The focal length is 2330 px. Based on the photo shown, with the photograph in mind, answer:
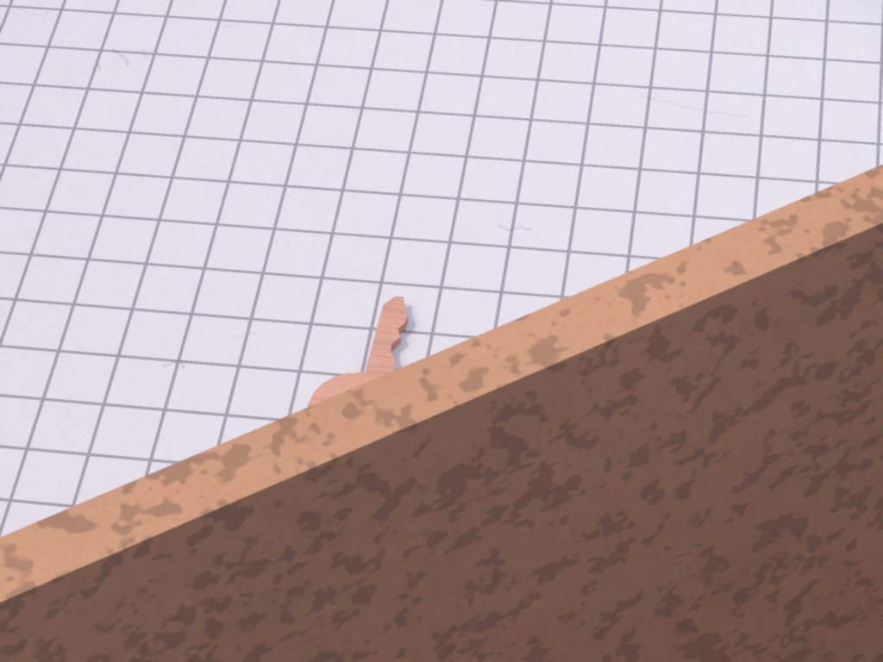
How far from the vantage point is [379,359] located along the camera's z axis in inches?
20.10

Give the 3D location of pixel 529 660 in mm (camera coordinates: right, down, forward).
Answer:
(10, 38, 267)

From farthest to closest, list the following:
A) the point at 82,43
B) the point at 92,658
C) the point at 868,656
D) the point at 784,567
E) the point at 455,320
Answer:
the point at 82,43 → the point at 455,320 → the point at 868,656 → the point at 784,567 → the point at 92,658

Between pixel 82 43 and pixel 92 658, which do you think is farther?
pixel 82 43

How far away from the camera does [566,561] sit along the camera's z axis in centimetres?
25.6

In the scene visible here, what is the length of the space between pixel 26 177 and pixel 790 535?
0.319 metres

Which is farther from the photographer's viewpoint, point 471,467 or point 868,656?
point 868,656

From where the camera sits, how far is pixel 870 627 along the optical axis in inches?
11.93

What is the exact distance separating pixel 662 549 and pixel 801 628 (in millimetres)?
39

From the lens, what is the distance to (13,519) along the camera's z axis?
19.34 inches

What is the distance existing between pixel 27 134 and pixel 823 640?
0.317 meters

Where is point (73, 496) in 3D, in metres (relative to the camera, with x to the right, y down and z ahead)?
(-0.078, 0.035, 0.494)

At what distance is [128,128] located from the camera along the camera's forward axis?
564 millimetres

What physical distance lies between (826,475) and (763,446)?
1.5cm

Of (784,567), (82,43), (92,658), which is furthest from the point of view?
(82,43)

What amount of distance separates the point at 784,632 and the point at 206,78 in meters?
0.316

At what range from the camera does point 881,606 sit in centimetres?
30.0

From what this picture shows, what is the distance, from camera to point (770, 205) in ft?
1.765

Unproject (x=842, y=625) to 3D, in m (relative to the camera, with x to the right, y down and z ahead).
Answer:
(0.051, 0.038, 0.299)

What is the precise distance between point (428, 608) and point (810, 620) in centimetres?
6.6

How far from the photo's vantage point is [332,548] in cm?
23.3

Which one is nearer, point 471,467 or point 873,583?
point 471,467

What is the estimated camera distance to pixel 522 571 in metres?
0.253
